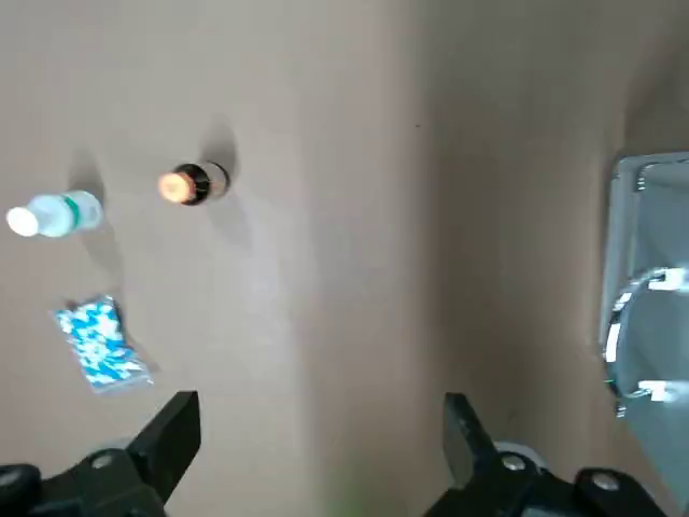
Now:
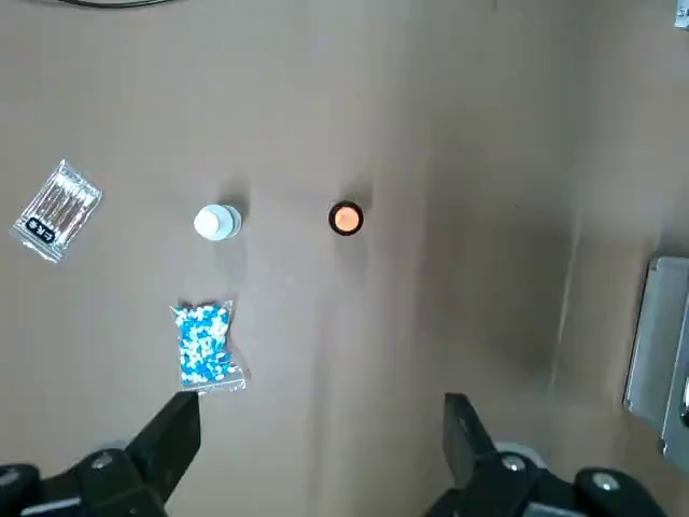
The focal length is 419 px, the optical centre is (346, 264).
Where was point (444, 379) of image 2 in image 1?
[368, 347]
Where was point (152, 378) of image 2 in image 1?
[62, 384]
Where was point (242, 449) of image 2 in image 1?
hidden
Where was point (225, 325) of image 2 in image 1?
[114, 322]
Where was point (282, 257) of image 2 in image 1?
[154, 239]
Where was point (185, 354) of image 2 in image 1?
[84, 357]
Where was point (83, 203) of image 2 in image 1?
out of view
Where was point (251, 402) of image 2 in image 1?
[166, 395]
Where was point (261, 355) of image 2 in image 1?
[162, 347]
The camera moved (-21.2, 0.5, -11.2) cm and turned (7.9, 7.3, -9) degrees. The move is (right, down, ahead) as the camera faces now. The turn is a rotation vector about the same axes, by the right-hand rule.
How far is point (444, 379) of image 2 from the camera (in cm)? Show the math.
Match in image 1: (368, 347)
Lens distortion: small
Without the rotation = (368, 347) rotated by (-7.9, -7.3, 9) degrees = (296, 408)
Disparity in x = 296 - 444 = -148 px
Pixels from centre = 296 - 346 = -50 px
Depth = (focal length * move right - pixels from centre * move ahead) / disparity = (419 * (-21.2) - (-50) * (-11.2)) / (-148) = (-8882.8 - 560) / (-148) = -9442.8 / (-148) = 63.8 cm
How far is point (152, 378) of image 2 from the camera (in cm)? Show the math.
Match in image 1: (62, 384)
Lens distortion: small
Without the rotation = (62, 384) rotated by (-7.9, -7.3, 9) degrees = (-64, 408)
Disparity in x = -64 - 152 = -216 px
Pixels from centre = -64 - 346 = -410 px
Depth = (focal length * move right - pixels from centre * move ahead) / disparity = (419 * (-21.2) - (-410) * (-11.2)) / (-216) = (-8882.8 - 4592) / (-216) = -13474.8 / (-216) = 62.4 cm
